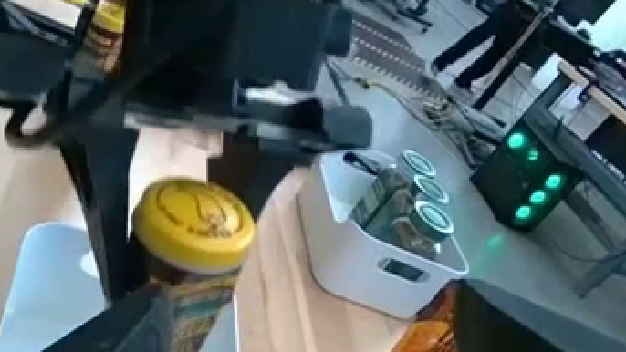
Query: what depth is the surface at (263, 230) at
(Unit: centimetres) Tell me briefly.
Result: Seen from the camera, the surface at (263, 230) lies at a depth of 61.6 cm.
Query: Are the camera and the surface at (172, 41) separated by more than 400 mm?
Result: No.
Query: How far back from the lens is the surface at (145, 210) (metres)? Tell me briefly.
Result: The surface at (145, 210) sits 0.232 m from the camera.
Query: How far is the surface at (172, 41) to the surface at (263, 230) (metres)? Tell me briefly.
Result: The surface at (172, 41) and the surface at (263, 230) sit about 0.407 m from each other.
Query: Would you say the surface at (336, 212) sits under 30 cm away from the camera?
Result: No.
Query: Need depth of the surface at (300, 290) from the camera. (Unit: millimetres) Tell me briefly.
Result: Measured from the camera, the surface at (300, 290) is 568 mm away.
